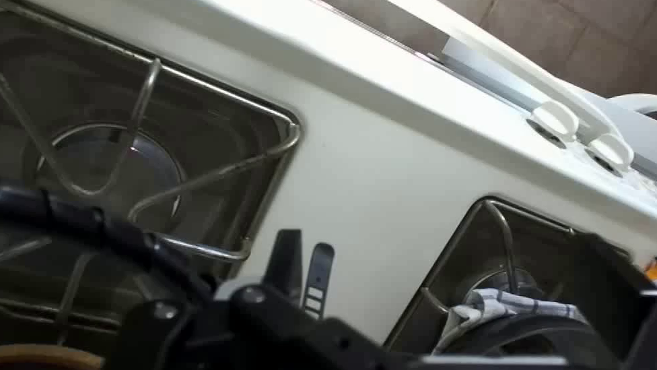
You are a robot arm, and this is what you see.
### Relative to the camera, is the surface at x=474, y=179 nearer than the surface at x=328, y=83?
No.

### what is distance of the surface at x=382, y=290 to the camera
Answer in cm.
Approx. 45.1 cm.

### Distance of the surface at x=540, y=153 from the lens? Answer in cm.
Approx. 43.9 cm.

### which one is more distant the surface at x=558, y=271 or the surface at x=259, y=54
The surface at x=558, y=271.

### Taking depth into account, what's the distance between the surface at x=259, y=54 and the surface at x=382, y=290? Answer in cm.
Approx. 23.6 cm.

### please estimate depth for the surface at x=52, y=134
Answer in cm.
Approx. 33.4 cm.

